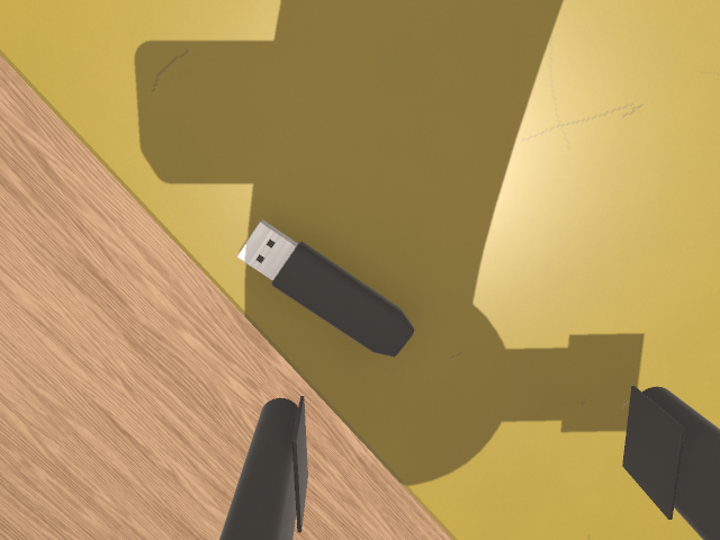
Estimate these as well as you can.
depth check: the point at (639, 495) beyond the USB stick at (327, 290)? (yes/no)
Yes.
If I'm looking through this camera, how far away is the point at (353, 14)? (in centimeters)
13.1 centimeters.
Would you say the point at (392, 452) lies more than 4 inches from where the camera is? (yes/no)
Yes.
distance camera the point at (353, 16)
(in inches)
5.2 inches.
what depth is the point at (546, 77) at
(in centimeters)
13.5 centimeters.
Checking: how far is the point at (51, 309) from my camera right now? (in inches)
33.5 inches.
